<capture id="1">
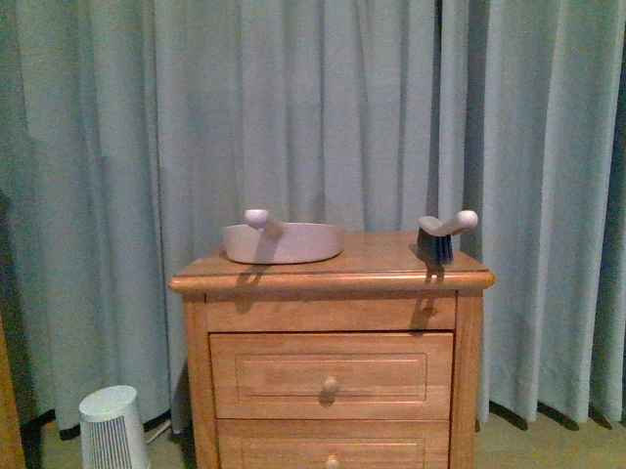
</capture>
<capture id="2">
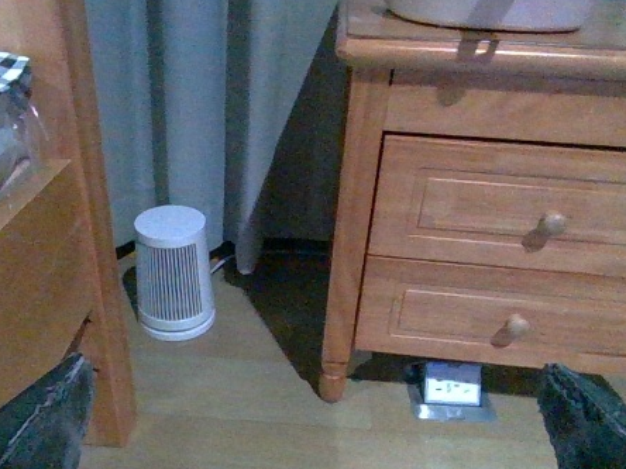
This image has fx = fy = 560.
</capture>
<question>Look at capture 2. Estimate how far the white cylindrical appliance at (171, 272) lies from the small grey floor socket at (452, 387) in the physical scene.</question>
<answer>approx. 45.1 cm</answer>
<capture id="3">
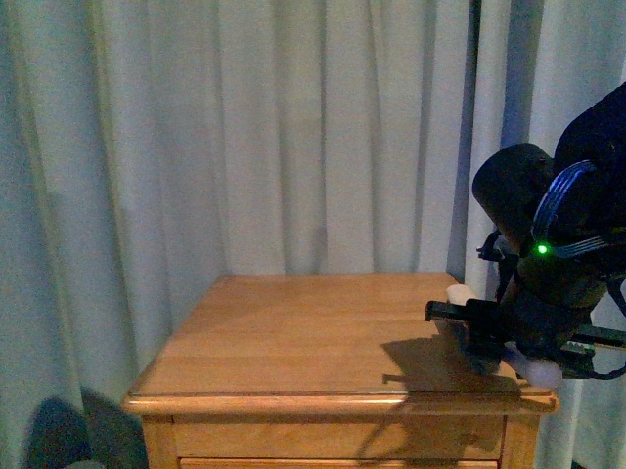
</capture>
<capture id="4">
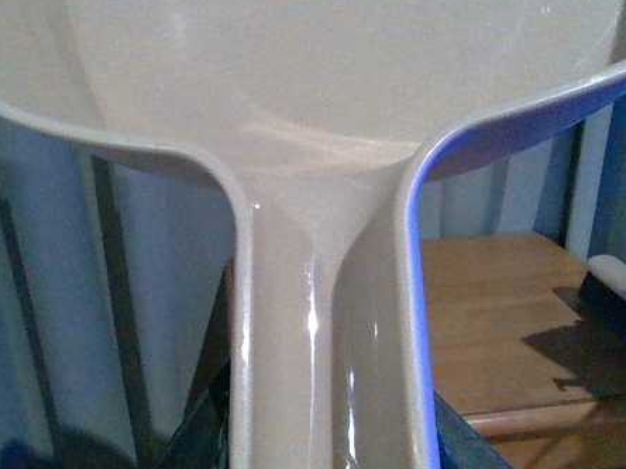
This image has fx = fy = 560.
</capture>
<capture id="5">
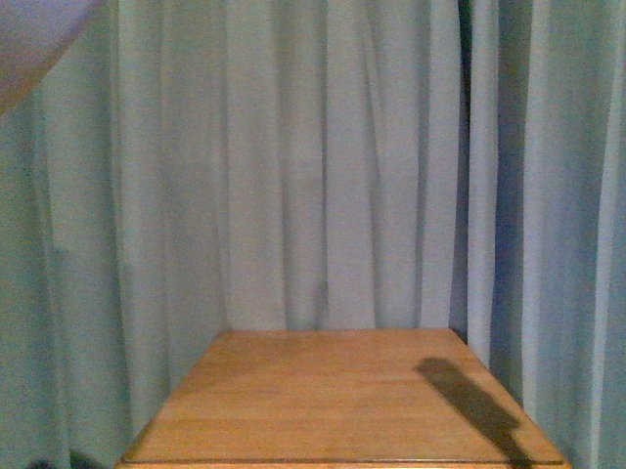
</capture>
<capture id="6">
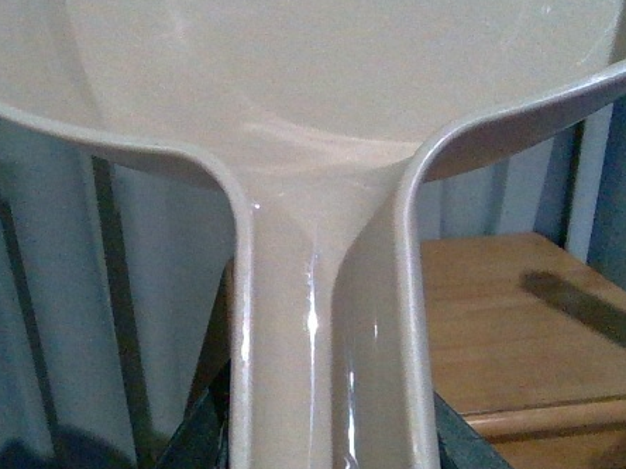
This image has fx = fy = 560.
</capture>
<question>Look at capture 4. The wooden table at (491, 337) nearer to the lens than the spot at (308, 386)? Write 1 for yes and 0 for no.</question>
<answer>0</answer>
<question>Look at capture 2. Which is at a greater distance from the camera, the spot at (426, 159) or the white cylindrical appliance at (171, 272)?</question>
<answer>the white cylindrical appliance at (171, 272)</answer>
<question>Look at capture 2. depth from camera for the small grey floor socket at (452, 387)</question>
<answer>approx. 82.1 cm</answer>
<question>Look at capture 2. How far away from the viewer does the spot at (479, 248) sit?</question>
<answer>approx. 66.0 cm</answer>
